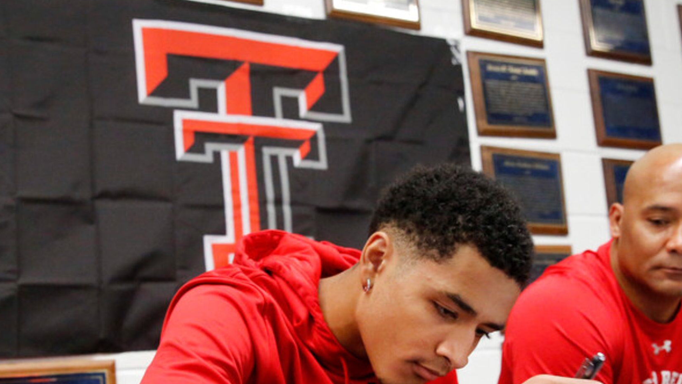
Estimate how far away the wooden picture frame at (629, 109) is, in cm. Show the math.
Edge pixels: (624, 74), (624, 147)
Physical size ≈ 28.9 cm
Size in the image = 147 − 74 = 73 px
Focal length ≈ 890 px
Depth = focal length × physical size / size in the image = 890 × 28.9 / 73 = 352.3 cm
